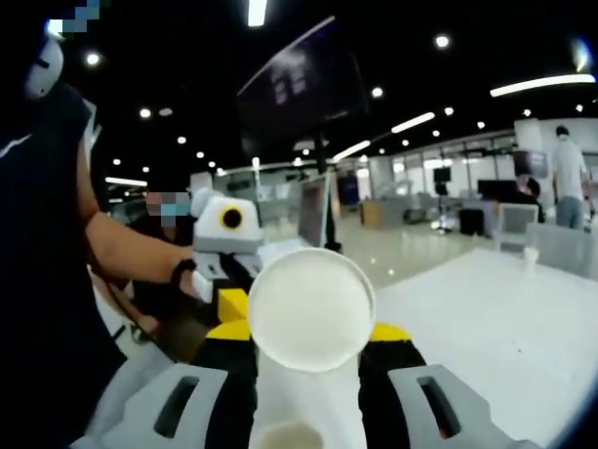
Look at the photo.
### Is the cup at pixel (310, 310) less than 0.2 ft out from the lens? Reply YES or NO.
NO

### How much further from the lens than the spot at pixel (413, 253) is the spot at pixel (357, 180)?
8.1 ft

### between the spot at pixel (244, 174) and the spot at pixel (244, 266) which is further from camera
the spot at pixel (244, 174)

